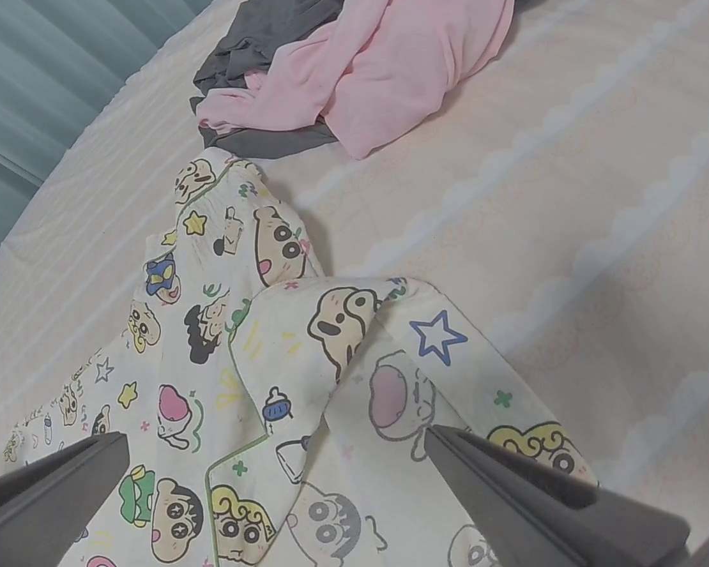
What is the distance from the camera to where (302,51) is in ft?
0.754

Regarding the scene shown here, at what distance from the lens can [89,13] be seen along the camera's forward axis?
71.3 cm

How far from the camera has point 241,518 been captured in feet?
0.491

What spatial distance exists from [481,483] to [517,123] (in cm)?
20.9

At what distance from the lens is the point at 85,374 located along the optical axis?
0.837 feet

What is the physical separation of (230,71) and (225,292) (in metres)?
0.263

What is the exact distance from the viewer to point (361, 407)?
15.0 cm

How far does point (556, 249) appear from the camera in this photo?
0.163 meters

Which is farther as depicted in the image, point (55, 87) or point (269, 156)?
point (55, 87)

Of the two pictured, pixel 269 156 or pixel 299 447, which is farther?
pixel 269 156

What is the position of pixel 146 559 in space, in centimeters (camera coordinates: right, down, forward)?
(-13.3, 20.2, 16.2)

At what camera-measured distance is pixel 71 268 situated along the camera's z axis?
39.2 centimetres

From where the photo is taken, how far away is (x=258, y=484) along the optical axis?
16.0 centimetres

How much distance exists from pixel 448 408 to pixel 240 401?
0.364 feet

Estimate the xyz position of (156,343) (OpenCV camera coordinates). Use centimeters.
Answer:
(-16.1, 5.2, 23.9)

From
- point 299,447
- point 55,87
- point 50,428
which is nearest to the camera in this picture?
point 299,447

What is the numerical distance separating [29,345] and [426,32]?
67.0 centimetres

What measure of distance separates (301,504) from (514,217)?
0.190m

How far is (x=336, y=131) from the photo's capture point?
0.777 feet

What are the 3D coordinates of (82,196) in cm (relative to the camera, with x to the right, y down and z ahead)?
(-53.8, -17.7, 50.3)

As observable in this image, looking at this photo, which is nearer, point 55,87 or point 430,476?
point 430,476

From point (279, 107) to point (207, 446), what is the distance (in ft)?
0.862

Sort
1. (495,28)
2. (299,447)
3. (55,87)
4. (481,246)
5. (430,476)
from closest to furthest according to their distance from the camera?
(430,476) → (299,447) → (481,246) → (495,28) → (55,87)
